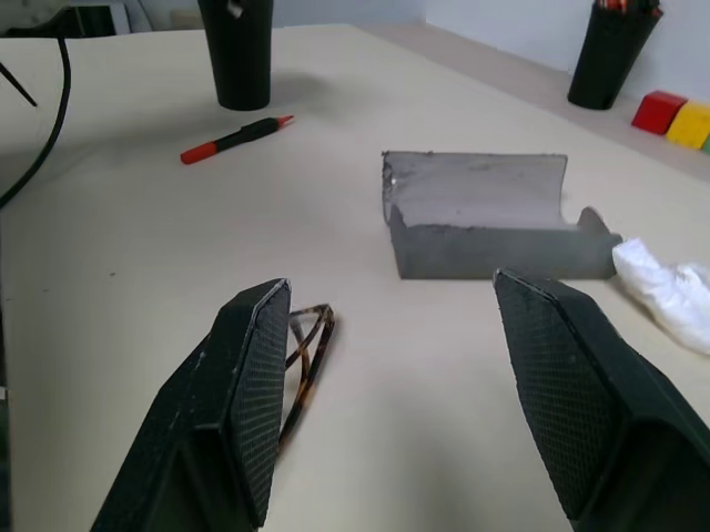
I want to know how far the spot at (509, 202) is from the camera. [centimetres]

Close to 37.1 cm.

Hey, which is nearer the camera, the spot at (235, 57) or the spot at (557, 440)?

The spot at (557, 440) is closer to the camera.

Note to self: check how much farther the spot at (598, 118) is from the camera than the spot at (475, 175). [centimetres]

Close to 22.4 cm.

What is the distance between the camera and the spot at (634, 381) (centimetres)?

Looks like 6.1 cm.

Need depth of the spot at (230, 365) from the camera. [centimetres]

Its depth is about 6.6 cm.

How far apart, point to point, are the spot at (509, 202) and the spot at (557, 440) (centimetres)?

That's roughly 32.4 cm.

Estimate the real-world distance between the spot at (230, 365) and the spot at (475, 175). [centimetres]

That's roughly 32.3 cm.

